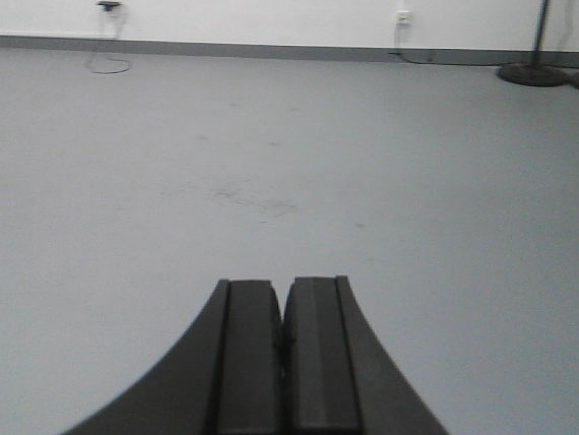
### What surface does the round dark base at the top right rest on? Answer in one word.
Floor

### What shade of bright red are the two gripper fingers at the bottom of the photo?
They're black, not red.

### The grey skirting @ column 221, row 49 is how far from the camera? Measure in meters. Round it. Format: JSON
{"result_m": 3.6}

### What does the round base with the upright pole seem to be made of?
Dark metal, by the look of it

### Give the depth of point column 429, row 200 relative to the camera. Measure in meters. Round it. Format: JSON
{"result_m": 1.9}

